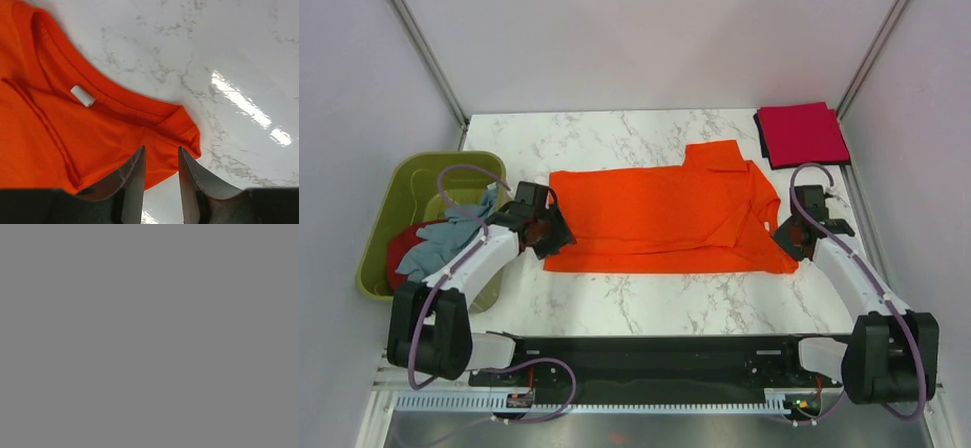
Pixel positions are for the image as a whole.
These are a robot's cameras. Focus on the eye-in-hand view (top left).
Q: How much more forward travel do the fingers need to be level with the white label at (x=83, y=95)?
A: 8.4 cm
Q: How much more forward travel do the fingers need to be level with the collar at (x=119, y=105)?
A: 7.7 cm
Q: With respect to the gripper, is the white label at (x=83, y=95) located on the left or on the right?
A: Left
